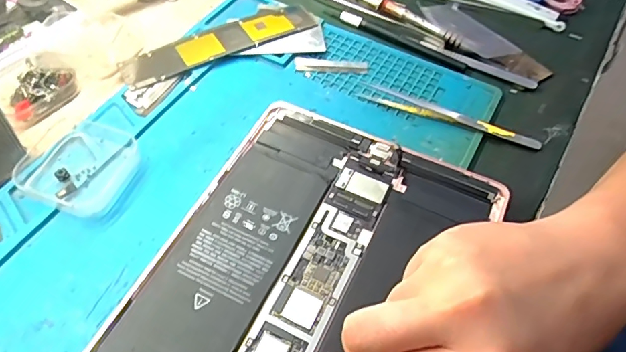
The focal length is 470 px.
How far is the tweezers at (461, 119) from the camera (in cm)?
34.7
